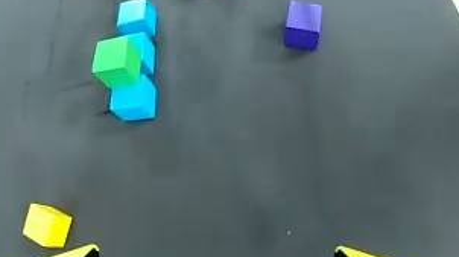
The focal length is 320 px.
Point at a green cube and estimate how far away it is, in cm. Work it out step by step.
Position in the image: (117, 55)
Edges: (116, 38), (116, 87)
Size in pixels = 87 − 38 = 49 px
Actual size ≈ 4.0 cm
Distance = focal length × actual size ÷ size in pixels = 320 × 4.0 ÷ 49 = 26.1 cm
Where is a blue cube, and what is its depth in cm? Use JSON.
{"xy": [137, 14], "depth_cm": 28.4}
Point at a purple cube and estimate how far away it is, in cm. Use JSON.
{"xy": [303, 25], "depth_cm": 25.0}
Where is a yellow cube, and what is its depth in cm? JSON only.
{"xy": [46, 225], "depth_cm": 24.0}
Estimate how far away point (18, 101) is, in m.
0.323
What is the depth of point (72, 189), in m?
0.277
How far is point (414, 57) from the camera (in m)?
0.255
